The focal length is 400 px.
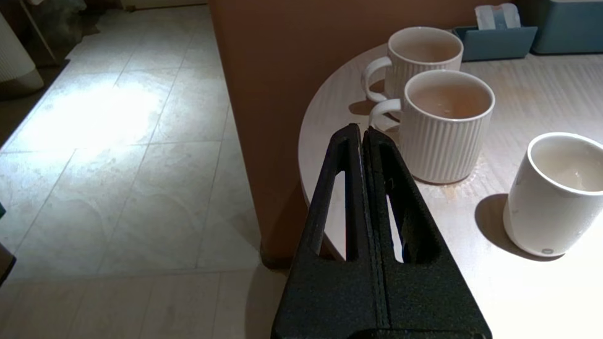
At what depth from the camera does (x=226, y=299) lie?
1.172 m

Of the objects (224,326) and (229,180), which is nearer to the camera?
(224,326)

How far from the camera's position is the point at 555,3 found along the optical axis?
572 mm

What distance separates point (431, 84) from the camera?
45.2cm

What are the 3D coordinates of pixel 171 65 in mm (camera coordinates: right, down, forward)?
(-666, -536, 2079)

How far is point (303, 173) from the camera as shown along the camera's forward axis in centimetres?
46.9

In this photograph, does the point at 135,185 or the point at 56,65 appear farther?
the point at 56,65

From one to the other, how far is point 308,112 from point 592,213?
35.1 cm

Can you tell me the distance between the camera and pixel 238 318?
112.7cm

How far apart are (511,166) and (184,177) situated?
125.1 cm

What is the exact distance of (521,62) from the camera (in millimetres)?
629

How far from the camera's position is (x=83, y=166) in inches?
62.64

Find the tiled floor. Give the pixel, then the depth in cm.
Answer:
[114,148], 165.5 cm

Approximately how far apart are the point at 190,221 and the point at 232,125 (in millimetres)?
507

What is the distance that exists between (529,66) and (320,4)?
0.364 meters

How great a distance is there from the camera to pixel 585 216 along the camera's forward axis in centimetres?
32.0

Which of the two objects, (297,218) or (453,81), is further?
(297,218)

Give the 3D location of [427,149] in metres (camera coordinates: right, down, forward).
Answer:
(0.134, -0.022, 0.417)
